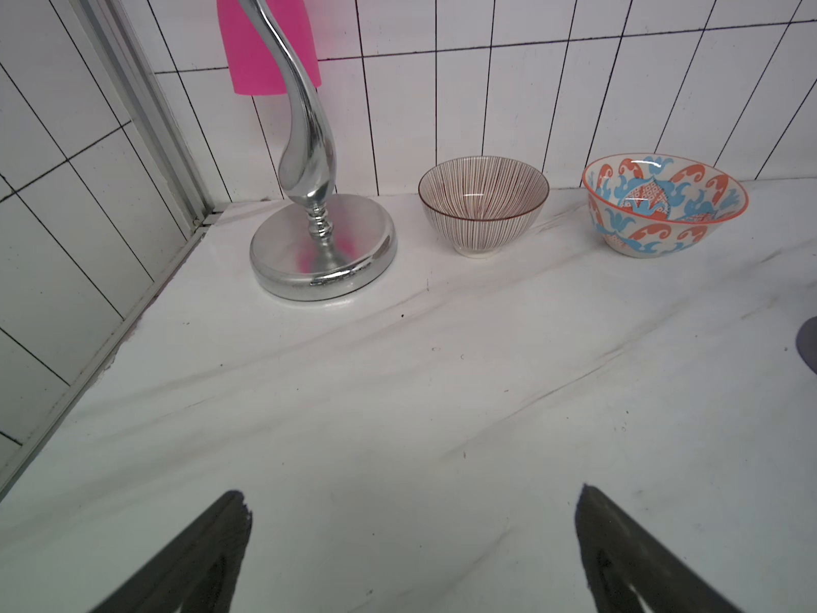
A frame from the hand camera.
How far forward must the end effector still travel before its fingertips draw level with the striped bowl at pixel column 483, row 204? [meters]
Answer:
0.295 m
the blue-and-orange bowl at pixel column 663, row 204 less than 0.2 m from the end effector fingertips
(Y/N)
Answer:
N
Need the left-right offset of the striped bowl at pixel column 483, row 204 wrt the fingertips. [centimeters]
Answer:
8.8 cm to the right
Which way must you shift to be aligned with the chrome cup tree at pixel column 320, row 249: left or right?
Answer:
Left
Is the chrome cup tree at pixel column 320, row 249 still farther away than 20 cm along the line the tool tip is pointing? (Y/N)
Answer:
Y
